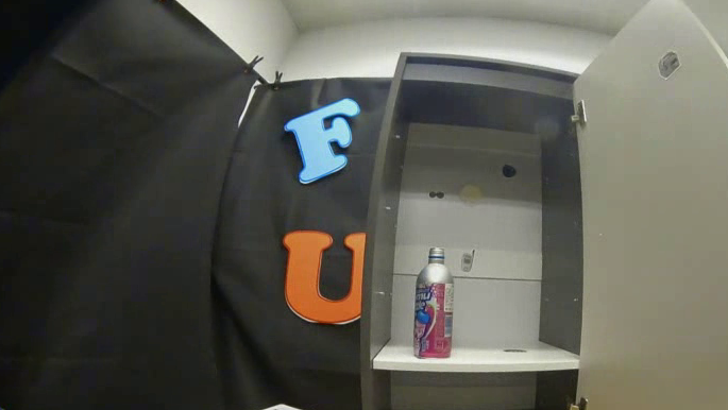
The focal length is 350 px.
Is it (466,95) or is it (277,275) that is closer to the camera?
(466,95)

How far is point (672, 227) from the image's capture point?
0.23m

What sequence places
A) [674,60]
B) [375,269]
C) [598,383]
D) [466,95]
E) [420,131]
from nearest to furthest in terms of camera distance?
[674,60]
[598,383]
[375,269]
[466,95]
[420,131]

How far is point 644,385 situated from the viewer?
21.3 cm

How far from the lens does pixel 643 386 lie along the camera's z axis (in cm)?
21.4

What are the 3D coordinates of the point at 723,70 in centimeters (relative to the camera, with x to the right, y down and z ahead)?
(28.6, -17.6, 15.6)

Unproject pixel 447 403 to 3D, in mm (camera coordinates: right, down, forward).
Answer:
(153, 478, 595)

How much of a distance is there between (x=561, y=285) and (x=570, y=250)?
8.4 centimetres

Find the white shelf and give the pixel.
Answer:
(477, 356)

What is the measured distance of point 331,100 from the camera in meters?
1.18

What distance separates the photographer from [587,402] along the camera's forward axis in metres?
0.32

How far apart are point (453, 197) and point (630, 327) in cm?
52.0

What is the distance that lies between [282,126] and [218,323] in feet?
2.42

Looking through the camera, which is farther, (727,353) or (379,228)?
(379,228)

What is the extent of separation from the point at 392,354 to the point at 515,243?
0.40m

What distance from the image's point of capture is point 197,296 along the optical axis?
35.33 inches

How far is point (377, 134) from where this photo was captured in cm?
109.7

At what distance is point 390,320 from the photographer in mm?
691

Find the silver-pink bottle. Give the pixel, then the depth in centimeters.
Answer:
(433, 306), 48.2 centimeters
